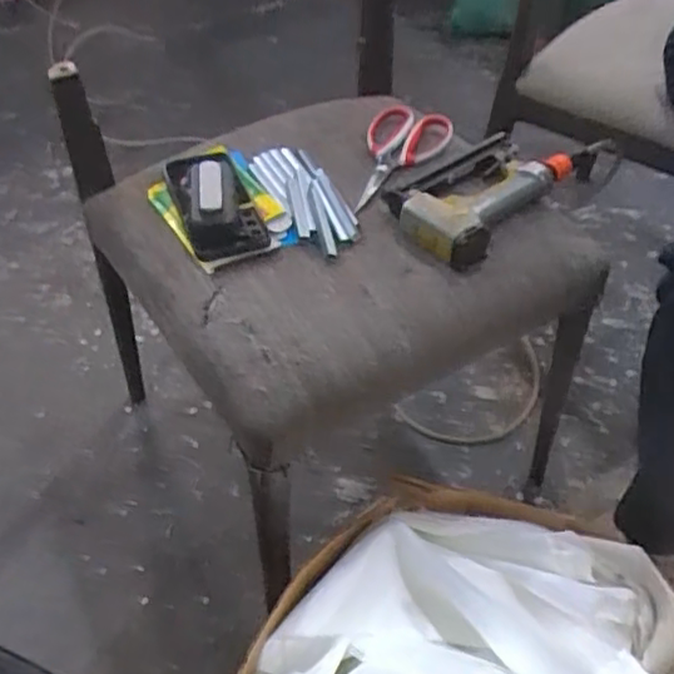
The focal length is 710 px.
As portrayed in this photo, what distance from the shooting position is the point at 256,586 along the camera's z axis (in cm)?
96.5

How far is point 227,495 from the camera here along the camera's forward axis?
3.440ft

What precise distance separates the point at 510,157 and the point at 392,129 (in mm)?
148

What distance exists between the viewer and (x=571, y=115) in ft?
3.275

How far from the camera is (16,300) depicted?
1358 millimetres

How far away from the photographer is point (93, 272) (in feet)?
4.565

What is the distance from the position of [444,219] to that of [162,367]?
0.672 m

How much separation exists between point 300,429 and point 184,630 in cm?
47.3

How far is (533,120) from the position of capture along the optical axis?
100.5 cm

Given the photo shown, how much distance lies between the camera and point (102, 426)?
1.138m

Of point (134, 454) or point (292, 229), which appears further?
point (134, 454)

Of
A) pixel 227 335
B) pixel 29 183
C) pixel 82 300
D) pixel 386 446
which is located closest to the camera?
pixel 227 335

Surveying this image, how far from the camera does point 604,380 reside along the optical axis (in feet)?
3.955

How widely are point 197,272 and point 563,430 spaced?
2.263 feet

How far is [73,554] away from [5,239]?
0.781 metres

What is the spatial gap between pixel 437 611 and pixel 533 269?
1.191ft

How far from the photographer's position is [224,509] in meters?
1.040

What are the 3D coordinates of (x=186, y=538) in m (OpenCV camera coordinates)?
(-0.216, 0.288, 1.018)

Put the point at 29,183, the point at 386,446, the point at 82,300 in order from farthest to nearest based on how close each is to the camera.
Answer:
the point at 29,183
the point at 82,300
the point at 386,446

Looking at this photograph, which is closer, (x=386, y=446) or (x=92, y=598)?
(x=92, y=598)

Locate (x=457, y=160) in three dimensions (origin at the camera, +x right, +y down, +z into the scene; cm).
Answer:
(13.5, -19.7, 79.5)

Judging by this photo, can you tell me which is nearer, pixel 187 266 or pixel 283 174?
pixel 187 266

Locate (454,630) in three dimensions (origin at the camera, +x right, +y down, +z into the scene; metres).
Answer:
(0.120, 0.300, 0.726)
